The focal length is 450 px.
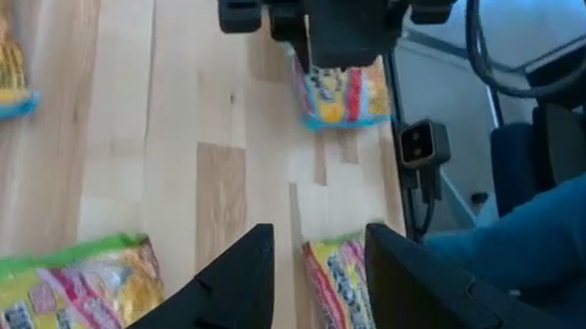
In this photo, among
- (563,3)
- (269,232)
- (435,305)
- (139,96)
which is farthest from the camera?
(563,3)

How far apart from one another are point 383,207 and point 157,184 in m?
0.238

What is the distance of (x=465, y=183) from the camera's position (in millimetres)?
1910

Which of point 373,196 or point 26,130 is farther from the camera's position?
point 373,196

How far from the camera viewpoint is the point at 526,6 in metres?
2.641

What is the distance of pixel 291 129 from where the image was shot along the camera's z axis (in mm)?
438

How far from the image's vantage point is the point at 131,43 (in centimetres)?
37.5

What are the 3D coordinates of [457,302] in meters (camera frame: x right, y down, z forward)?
(0.025, 0.021, 0.068)

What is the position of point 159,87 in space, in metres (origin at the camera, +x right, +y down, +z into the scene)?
(-0.114, -0.066, 0.377)

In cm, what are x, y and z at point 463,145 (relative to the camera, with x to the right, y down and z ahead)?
(74.8, -8.1, 197.9)

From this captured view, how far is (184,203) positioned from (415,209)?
0.258m

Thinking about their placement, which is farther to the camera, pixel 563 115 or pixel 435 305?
pixel 563 115

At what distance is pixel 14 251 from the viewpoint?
284 mm

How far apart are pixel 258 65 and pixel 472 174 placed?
1726 millimetres

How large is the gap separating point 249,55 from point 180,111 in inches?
3.96

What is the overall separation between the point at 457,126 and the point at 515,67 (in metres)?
0.669

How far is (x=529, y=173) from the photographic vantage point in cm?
118.1

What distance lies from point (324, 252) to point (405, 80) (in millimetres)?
1668

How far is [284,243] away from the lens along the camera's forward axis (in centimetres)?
39.5

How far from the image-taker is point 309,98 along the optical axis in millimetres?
427

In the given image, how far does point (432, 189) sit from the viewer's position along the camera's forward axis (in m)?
0.467

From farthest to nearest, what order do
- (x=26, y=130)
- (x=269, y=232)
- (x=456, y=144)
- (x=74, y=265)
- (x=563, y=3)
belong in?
(x=563, y=3)
(x=456, y=144)
(x=26, y=130)
(x=74, y=265)
(x=269, y=232)

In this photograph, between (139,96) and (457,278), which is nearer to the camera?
(457,278)
